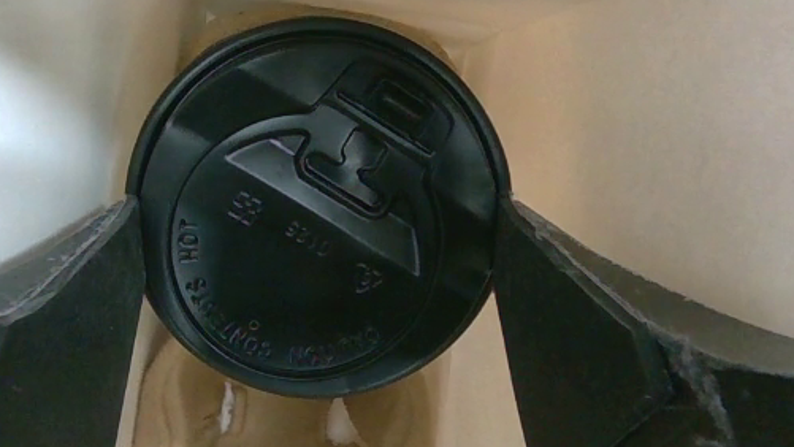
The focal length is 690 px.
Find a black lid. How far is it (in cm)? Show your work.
Location: (319, 178)
Opposite edges: (290, 22), (355, 390)
Span in pixels = sqrt((355 - 290)^2 + (390 - 22)^2) = 374 px
True span: about 7.7 cm
Depth = focal length * true span / span in pixels = 690 * 7.7 / 374 = 14.2 cm
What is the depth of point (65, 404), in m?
0.10
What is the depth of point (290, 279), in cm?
14.0
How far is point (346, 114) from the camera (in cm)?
13.9
